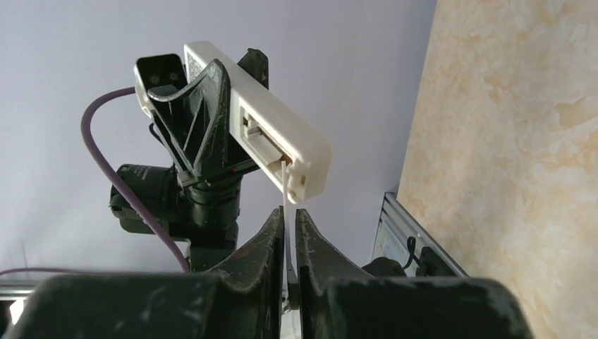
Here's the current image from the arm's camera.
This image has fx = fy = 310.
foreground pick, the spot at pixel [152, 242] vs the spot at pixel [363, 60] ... the spot at pixel [363, 60]
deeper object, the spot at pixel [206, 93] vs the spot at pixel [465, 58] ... the spot at pixel [465, 58]
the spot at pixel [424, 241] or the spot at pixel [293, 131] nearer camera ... the spot at pixel [293, 131]
